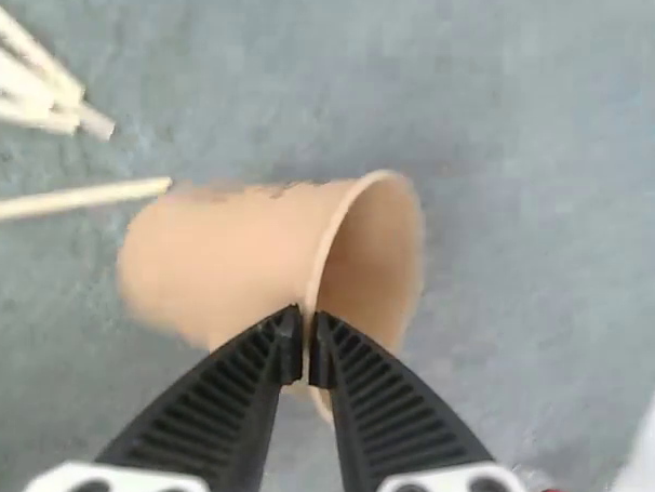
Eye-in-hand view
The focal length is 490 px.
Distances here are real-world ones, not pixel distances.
Going straight from point <485, 58> to point <431, 481> covers thirty-two centimetres.
Going straight from point <423, 447> to point <382, 3> covers twenty-eight centimetres.
Going straight from point <211, 108> to point <74, 184> covers eight centimetres.
